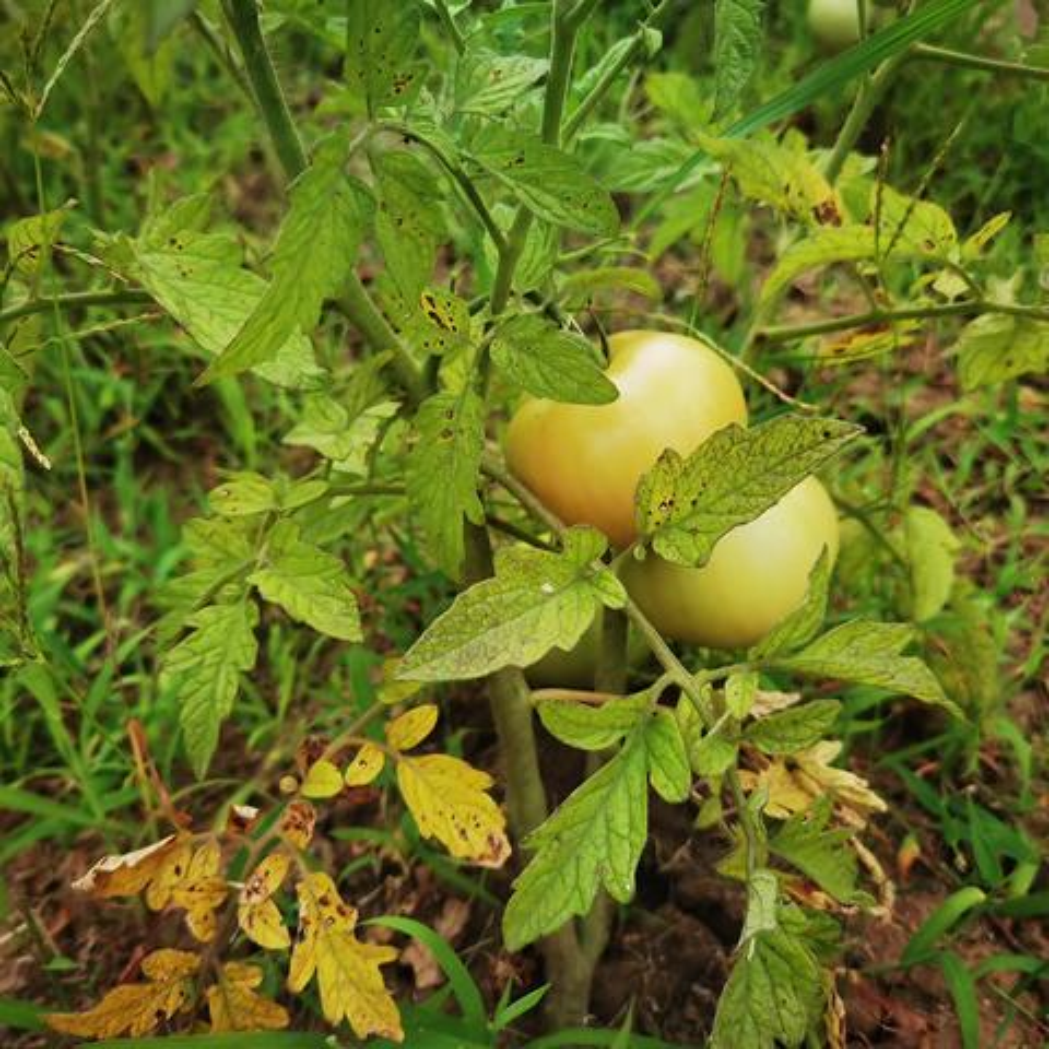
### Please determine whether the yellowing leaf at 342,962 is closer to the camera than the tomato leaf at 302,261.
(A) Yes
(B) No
(B)

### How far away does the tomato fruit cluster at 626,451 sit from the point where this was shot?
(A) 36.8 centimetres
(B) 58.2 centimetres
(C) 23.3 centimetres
(B)

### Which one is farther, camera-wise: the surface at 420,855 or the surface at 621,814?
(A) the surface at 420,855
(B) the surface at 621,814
(A)

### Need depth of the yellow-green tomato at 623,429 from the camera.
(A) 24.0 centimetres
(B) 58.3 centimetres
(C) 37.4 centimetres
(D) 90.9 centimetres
(B)

